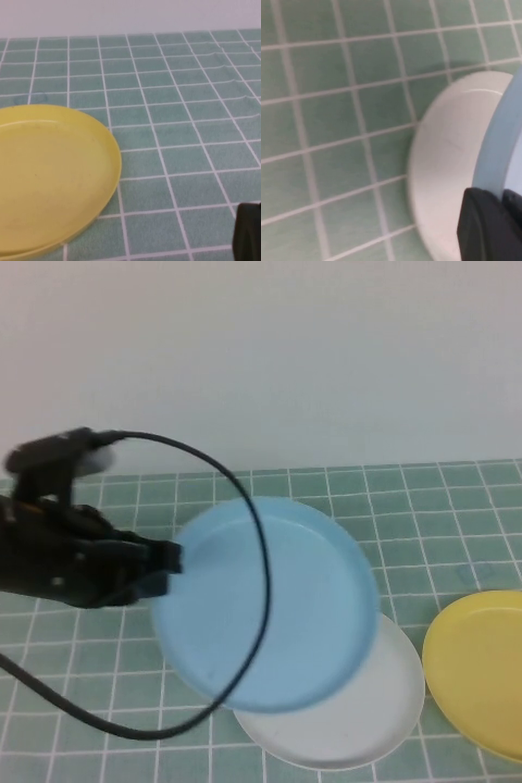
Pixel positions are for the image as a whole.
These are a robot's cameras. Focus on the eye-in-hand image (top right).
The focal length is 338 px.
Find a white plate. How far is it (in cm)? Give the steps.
Position in the image: (447, 160)
Edge pixels: (424, 245), (472, 74)
Apparent size = √((472 - 424)² + (245 - 74)²) = 178 px
Real size ≈ 15.5 cm
Depth = focal length · real size / apparent size = 338 · 15.5 / 178 = 29.4 cm
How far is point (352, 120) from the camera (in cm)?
27.4
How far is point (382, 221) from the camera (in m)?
0.262
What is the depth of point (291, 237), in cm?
23.8
